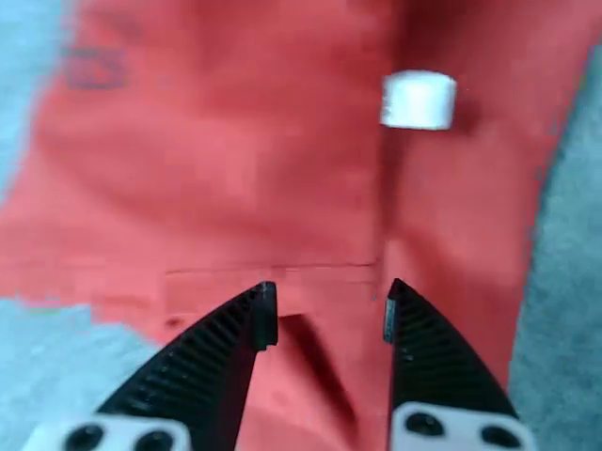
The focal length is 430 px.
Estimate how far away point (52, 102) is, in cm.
16.3
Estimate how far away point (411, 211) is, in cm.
15.5
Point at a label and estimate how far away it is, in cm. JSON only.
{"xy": [419, 100], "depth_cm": 14.8}
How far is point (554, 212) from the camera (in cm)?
14.9
